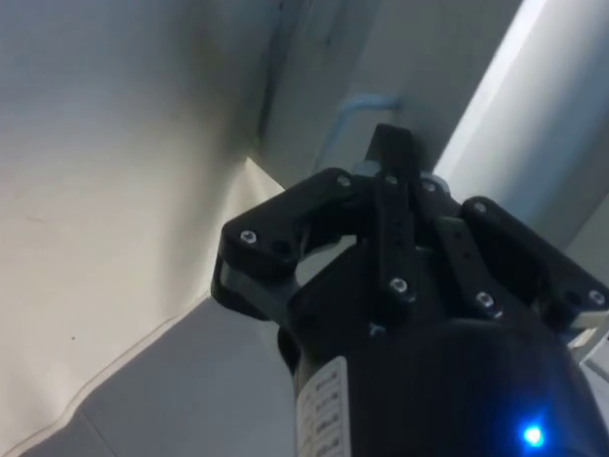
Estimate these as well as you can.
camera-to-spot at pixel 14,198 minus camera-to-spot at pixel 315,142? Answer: about -0.086 m
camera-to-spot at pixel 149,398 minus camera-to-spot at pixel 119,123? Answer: about 0.353 m
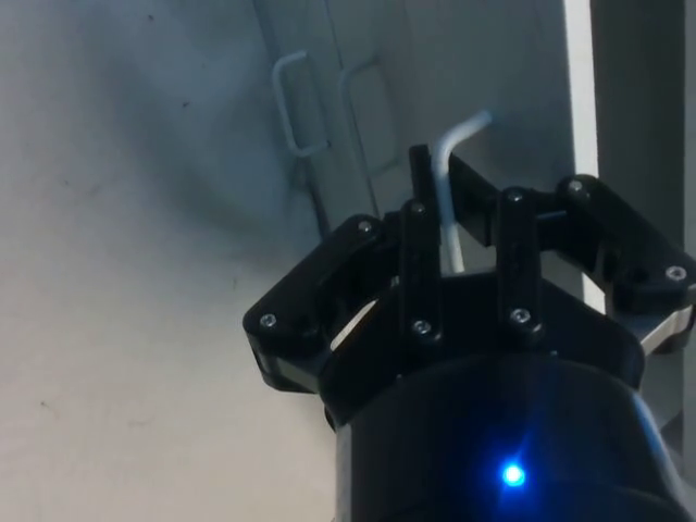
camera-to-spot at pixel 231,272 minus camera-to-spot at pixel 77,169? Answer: about 0.084 m
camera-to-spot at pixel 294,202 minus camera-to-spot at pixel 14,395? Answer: about 0.070 m
